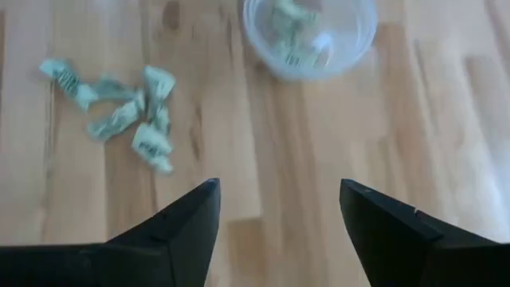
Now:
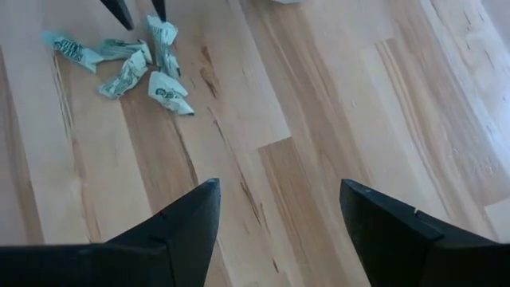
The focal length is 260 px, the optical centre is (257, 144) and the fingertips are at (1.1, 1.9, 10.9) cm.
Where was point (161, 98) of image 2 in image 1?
[144, 151]
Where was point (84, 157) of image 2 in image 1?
[55, 192]
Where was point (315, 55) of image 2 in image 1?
[305, 136]
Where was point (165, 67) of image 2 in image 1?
[155, 119]
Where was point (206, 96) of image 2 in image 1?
[190, 155]
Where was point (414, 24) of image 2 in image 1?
[410, 128]
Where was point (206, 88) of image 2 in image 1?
[191, 148]
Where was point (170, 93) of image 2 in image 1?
[154, 149]
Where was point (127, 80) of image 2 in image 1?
[115, 126]
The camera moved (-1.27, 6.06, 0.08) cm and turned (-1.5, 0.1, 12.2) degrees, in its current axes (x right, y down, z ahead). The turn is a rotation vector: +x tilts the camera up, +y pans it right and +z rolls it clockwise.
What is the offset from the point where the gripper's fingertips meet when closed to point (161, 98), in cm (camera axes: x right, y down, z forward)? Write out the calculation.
Match in image 1: (144, 151)
Lens distortion: small
Corrected for the turn = (144, 151) rotated by (1.5, -0.1, -12.2) degrees = (147, 168)
Shift in y = 168 - 98 = 70 px
Pixels from centre = 168 - 144 = 24 px
Depth = (focal length × move down - pixels from centre × move ahead) / shift = (260 × 6.06 - 24 × 0.08) / 70 = (1575.6 - 1.92) / 70 = 1573.68 / 70 = 22.5 cm
Right of the camera = (x - centre x) × depth / focal length = (161 - 257) × 22.5 / 260 = -8.3 cm
Down from the camera = (y - centre y) × depth / focal length = (98 - 144) × 22.5 / 260 = -4.0 cm
From the fingertips = (right, down, depth) - fingertips = (-8.3, -4.0, 22.5) - (1.1, 1.9, 10.9) = (-9.4, -5.9, 11.6) cm
Between the fingers? no
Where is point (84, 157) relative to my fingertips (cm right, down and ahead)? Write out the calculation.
Match in image 1: (55, 192)
Lens distortion: small
Corrected for the turn = (55, 192) rotated by (1.5, -0.1, -12.2) degrees = (70, 226)
Shift in y = 226 - 157 = 69 px
Pixels from centre = 226 - 144 = 82 px
Depth = (focal length × move down - pixels from centre × move ahead) / shift = (260 × 6.06 - 82 × 0.08) / 69 = (1575.6 - 6.56) / 69 = 1569.04 / 69 = 22.7 cm
Right of the camera ≈ -15.3 cm
Down from the camera ≈ 1.1 cm
From the fingertips = (right, down, depth) - fingertips = (-15.3, 1.1, 22.7) - (1.1, 1.9, 10.9) = (-16.4, -0.8, 11.8) cm
Between the fingers? no
